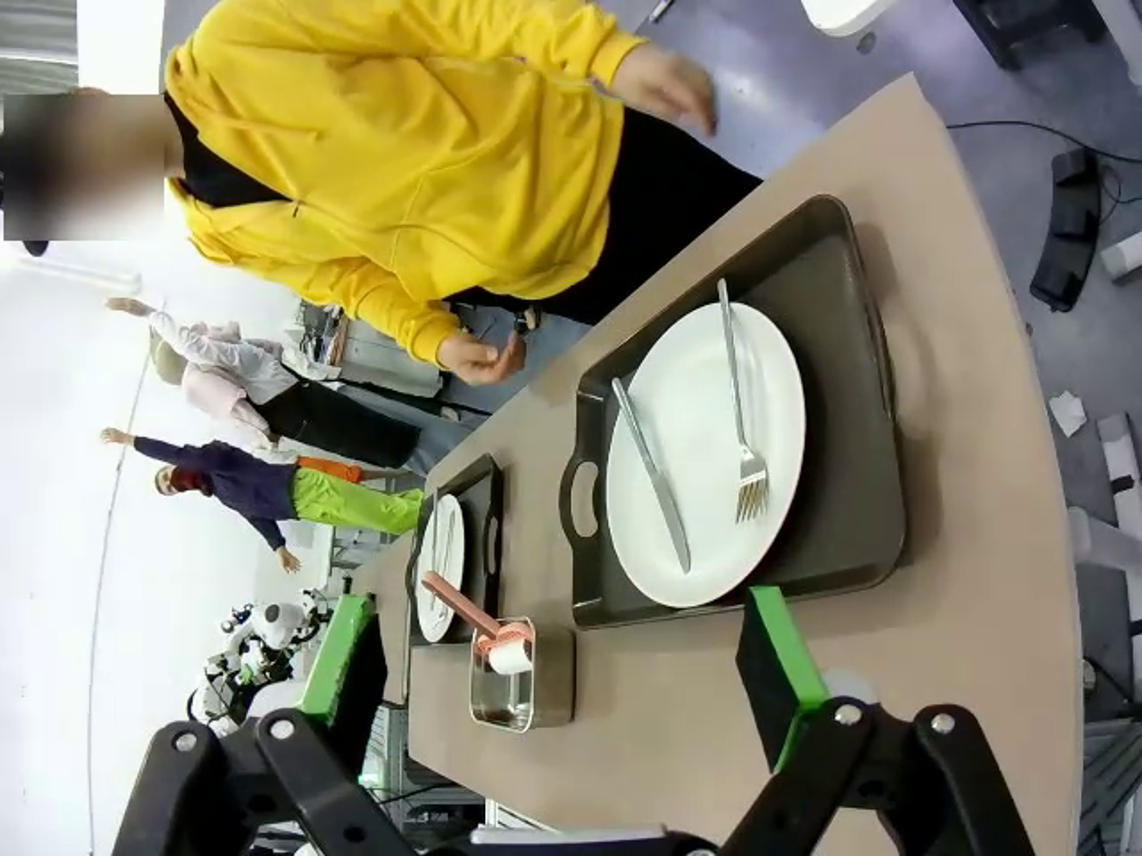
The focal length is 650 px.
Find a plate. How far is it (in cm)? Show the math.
Position in the image: (680, 387)
Edge pixels: (663, 604), (748, 307)
Apparent size = √((748 − 663)² + (604 − 307)²) = 309 px
True size ≈ 25.5 cm
Depth = focal length × true size ÷ apparent size = 650 × 25.5 ÷ 309 = 53.6 cm
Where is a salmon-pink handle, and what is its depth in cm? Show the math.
Position in the image: (434, 580)
Edge pixels: (424, 575), (497, 633)
Apparent size = √((497 − 424)² + (633 − 575)²) = 93 px
True size ≈ 10.7 cm
Depth = focal length × true size ÷ apparent size = 650 × 10.7 ÷ 93 = 74.8 cm
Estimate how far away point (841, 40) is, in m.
1.582
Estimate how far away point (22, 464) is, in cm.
353.2
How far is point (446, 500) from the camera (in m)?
1.132
